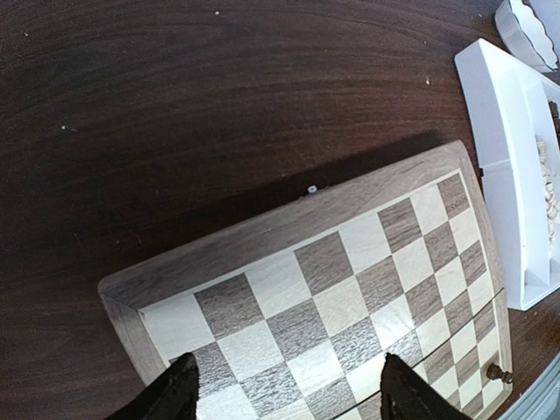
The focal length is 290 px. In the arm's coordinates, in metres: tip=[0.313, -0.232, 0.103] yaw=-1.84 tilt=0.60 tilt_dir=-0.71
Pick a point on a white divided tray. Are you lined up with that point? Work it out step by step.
White divided tray: pixel (508, 95)
Going straight down, the gripper lands at: (256, 325)
Error right in the image: about 0.296 m
Error up in the image: about 0.220 m
Image right, in the arm's axes = (cos(yaw), sin(yaw)) = (cos(-1.84), sin(-1.84)) = (-0.266, -0.964)
Image up, in the arm's axes = (-sin(yaw), cos(yaw)) = (0.964, -0.266)
Move = error right * image right + error up * image up = 0.296 * (-0.266, -0.964) + 0.220 * (0.964, -0.266) = (0.133, -0.344) m
Target = tip + move = (0.313, -0.232) + (0.133, -0.344) = (0.446, -0.576) m
Distance to move = sqrt(0.133^2 + (-0.344)^2) = 0.369 m
Lined up (within 0.02 m)? 0.369 >= 0.02, so no
